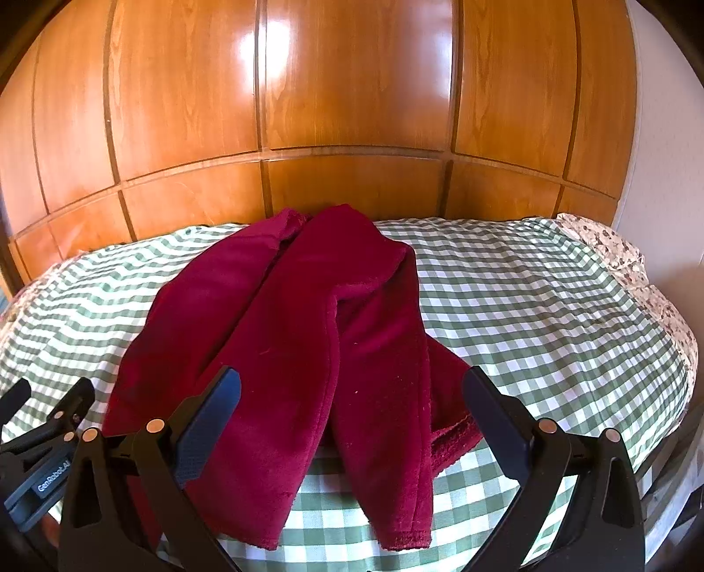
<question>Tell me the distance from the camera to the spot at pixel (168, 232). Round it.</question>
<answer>About 21 inches.</answer>
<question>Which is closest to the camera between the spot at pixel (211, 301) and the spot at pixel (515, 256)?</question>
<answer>the spot at pixel (211, 301)</answer>
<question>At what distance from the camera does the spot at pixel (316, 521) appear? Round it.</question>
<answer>Around 5 inches.</answer>
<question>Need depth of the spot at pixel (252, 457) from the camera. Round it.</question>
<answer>Maybe 5 inches.</answer>
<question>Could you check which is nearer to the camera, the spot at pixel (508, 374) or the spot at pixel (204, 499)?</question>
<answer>The spot at pixel (204, 499) is nearer.</answer>
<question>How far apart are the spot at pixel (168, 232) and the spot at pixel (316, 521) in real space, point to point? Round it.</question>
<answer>Around 26 inches.</answer>
